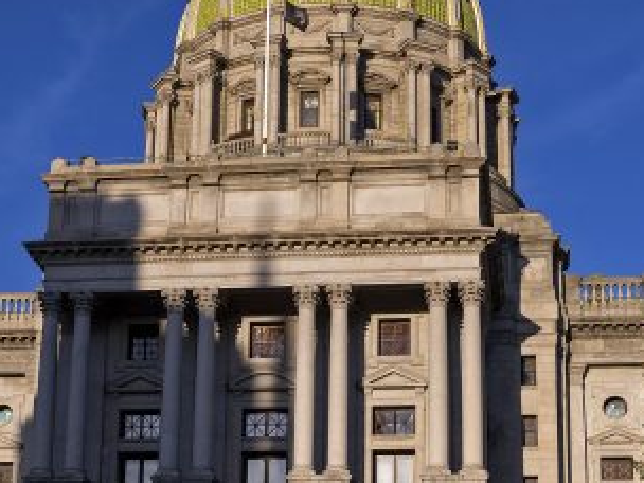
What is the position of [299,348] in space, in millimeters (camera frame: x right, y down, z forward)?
(-760, 3646, 62326)

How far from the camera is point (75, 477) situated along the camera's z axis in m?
61.2

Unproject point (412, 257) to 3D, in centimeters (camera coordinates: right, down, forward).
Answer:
(306, 55, 6302)

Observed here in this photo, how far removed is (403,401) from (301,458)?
4.87 meters

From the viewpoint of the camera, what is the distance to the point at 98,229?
213 ft

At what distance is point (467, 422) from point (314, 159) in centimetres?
1076

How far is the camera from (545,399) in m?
68.8

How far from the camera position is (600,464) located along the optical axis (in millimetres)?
69027

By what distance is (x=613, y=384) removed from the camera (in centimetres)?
7029

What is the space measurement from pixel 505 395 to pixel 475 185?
8.92 metres

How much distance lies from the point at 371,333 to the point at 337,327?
3.21 metres

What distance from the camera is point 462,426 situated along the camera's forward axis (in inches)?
2437

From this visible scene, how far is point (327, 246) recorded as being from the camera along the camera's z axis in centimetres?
6303

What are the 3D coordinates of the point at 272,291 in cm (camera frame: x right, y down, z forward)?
(-173, 173, 6362)

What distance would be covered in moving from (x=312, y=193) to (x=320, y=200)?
1.27ft

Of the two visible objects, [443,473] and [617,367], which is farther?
[617,367]

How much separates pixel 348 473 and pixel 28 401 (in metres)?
18.4

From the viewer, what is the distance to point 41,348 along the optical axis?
213 feet

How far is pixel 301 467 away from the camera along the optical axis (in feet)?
198
